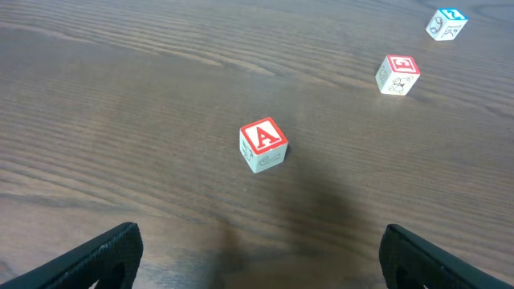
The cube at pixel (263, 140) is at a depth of 8 in.
